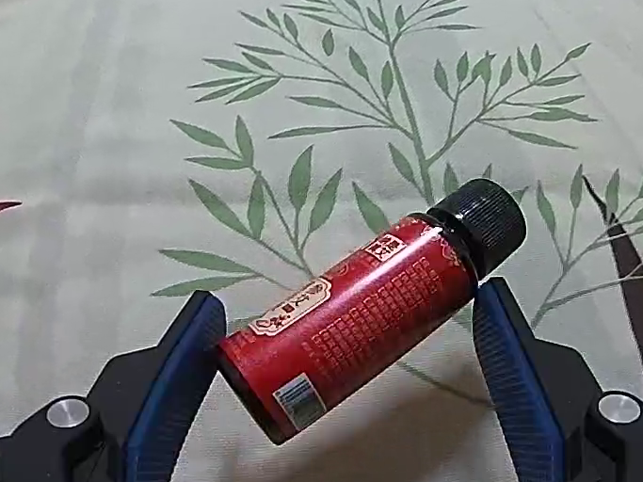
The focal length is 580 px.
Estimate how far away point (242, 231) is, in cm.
17.7
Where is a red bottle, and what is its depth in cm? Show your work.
Location: (370, 312)
Opposite edges: (348, 256), (410, 349)
Size in pixels = √((410 - 348)² + (349 - 256)²) = 112 px
True size ≈ 2.2 cm
Distance = focal length × true size / size in pixels = 580 × 2.2 / 112 = 11.4 cm
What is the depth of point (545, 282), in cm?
16.4
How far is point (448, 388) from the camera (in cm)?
14.1
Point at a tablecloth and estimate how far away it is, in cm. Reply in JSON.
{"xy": [57, 107], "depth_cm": 22.1}
